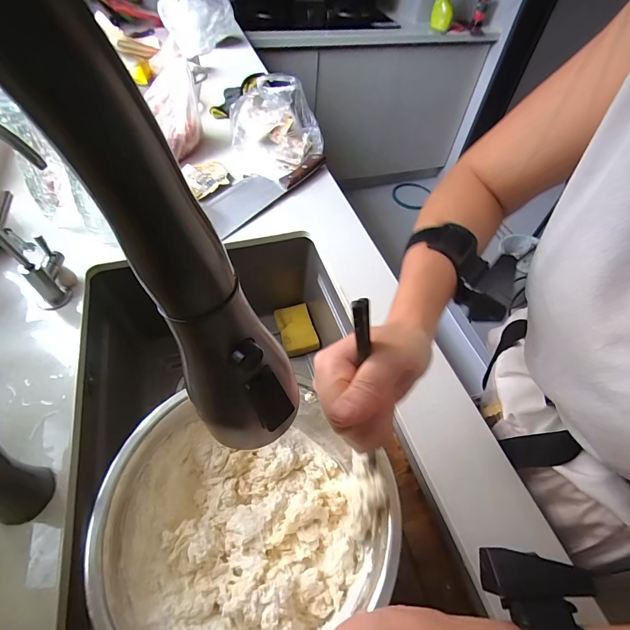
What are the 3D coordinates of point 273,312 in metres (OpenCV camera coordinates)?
(-0.085, -0.004, 0.717)

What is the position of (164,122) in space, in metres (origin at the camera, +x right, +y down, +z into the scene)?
(-0.285, -0.365, 0.662)

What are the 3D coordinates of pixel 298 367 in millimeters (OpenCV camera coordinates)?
(-32, 103, 684)

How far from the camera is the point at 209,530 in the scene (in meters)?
0.337

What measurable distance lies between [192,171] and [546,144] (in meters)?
0.556

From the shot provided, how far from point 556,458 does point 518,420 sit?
4.7cm

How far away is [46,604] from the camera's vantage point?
1.035 ft

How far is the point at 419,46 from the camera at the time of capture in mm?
1781

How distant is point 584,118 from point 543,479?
1.110 feet

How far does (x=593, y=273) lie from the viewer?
0.701 ft

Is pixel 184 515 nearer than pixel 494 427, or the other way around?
pixel 184 515

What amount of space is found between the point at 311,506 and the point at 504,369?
10.52 inches

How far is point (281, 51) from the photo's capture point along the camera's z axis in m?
1.481

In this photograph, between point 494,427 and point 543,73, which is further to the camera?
point 543,73

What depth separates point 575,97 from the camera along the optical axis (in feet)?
0.857

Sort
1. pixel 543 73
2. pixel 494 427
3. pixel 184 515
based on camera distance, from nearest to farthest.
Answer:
pixel 184 515 < pixel 494 427 < pixel 543 73

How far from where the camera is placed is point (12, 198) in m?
0.605

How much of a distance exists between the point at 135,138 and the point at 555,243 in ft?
0.924

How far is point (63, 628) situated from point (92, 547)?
0.120 metres

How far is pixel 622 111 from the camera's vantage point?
0.677 feet

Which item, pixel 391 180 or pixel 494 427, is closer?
pixel 494 427

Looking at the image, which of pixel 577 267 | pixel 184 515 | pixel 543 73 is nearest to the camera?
pixel 577 267

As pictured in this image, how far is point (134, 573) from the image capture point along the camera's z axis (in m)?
0.292
